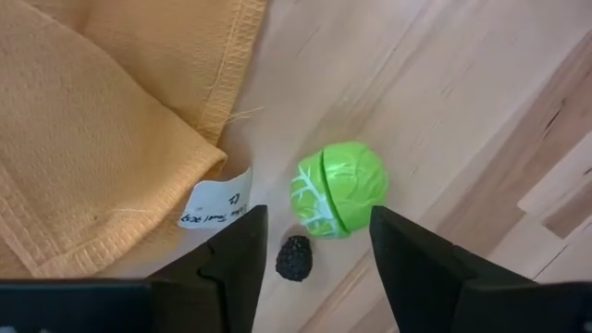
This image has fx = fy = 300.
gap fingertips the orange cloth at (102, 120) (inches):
4.1
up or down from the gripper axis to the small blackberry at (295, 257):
down
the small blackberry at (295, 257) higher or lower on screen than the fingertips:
lower
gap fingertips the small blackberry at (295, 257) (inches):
3.2
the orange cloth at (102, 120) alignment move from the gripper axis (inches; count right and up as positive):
-3.7, 1.2
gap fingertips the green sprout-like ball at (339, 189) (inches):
1.4
